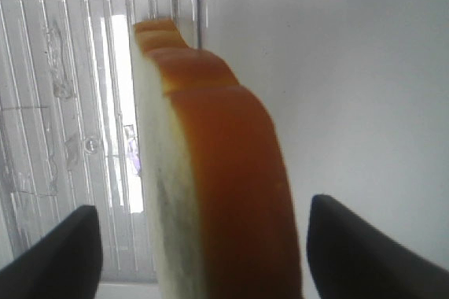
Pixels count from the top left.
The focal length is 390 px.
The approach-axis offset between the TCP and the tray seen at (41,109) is 105 mm.
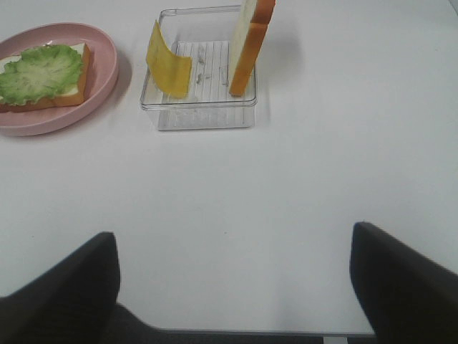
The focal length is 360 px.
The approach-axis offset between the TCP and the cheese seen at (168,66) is 399 mm.
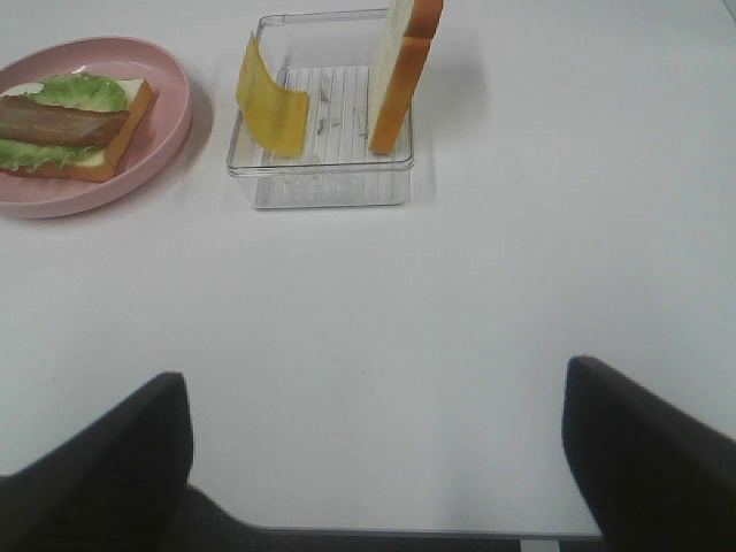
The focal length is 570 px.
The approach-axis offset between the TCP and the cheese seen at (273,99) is 410 mm.
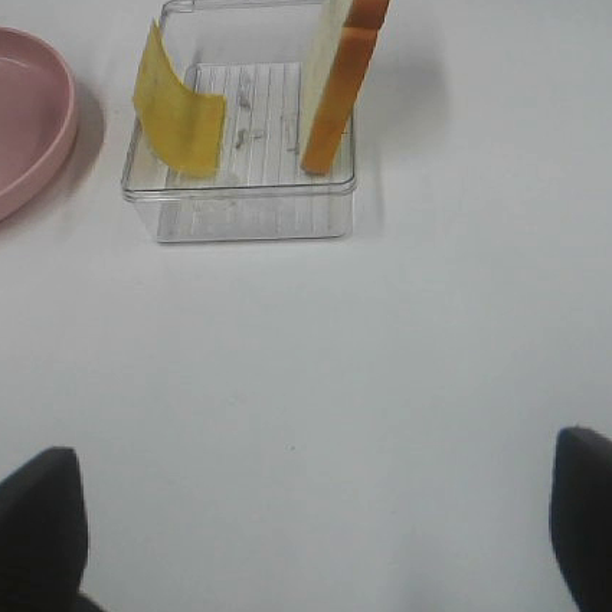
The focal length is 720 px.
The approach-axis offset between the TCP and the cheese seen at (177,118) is 393 mm.
